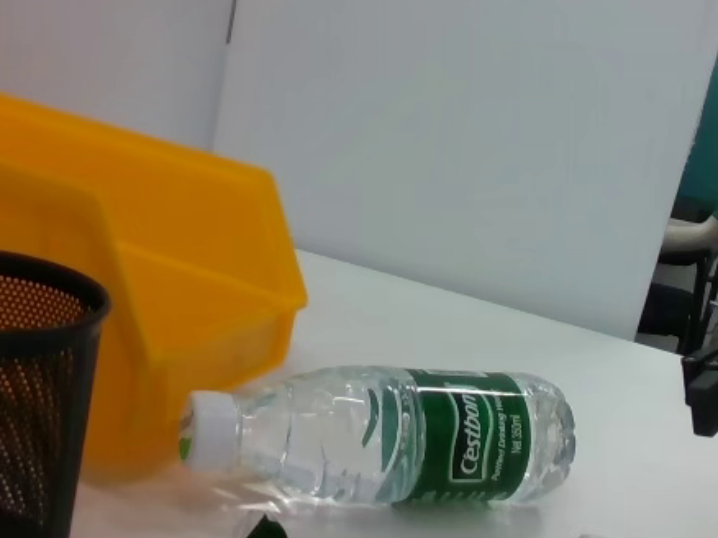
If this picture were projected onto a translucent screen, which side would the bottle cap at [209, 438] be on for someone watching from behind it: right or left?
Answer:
right
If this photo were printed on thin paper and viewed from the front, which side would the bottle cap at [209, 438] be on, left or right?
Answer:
left
